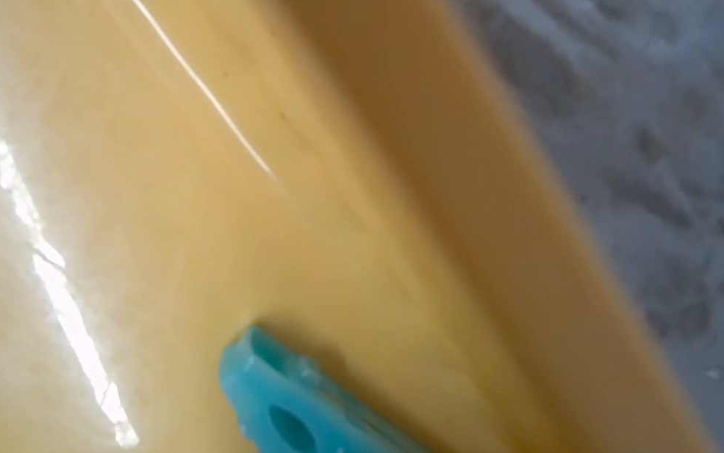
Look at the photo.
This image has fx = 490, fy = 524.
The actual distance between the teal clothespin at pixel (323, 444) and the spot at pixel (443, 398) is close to 1 in.
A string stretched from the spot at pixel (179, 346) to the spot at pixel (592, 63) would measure 3 in.
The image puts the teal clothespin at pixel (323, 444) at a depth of 3 in.
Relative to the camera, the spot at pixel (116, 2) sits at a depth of 3 in.
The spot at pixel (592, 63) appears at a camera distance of 4 in.
